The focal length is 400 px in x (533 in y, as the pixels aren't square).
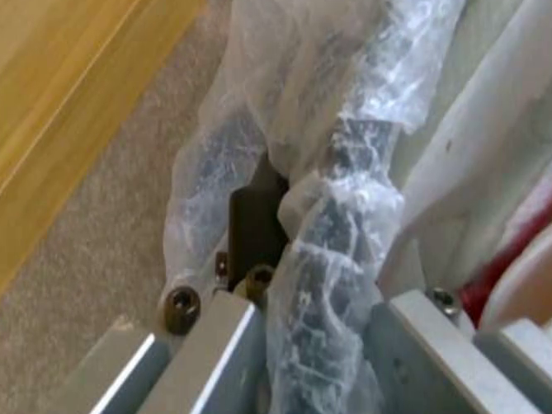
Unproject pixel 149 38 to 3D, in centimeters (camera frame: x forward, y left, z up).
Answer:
(39.3, 12.9, 12.9)

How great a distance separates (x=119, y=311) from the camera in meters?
0.39

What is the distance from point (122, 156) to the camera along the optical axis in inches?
16.22

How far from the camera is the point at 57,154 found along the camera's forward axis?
357mm

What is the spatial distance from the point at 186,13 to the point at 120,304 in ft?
0.79

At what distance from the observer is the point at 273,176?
139 millimetres

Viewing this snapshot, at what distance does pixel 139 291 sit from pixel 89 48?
7.05 inches

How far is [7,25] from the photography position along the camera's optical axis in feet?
1.12

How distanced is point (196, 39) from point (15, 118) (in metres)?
0.20

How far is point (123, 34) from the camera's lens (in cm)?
36.0

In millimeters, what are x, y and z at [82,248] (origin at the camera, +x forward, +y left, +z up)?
(394, 197, -32)

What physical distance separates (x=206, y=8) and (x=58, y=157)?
0.664 feet

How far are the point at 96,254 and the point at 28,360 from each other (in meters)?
0.10

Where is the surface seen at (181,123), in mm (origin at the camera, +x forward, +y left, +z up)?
(423, 102, 67)

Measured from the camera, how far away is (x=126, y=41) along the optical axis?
369 millimetres

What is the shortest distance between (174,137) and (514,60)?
345 mm

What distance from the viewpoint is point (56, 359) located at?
0.38 metres

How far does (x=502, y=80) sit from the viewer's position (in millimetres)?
129
